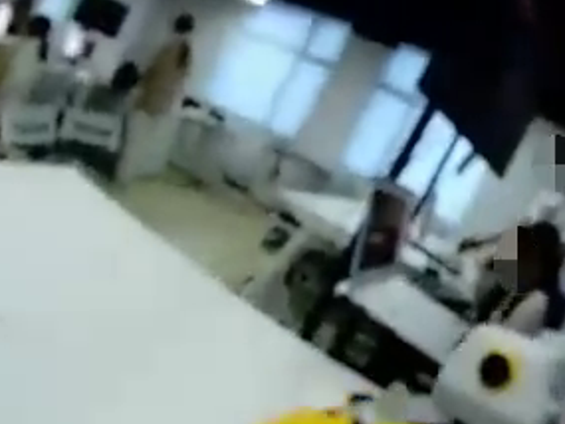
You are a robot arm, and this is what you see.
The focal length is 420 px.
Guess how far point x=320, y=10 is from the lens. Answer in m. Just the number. 4.54
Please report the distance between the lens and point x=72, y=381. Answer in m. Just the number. 0.43
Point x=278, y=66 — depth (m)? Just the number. 4.70
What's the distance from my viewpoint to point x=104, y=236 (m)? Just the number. 0.83
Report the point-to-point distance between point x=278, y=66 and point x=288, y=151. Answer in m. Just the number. 1.07
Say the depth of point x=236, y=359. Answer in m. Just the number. 0.64
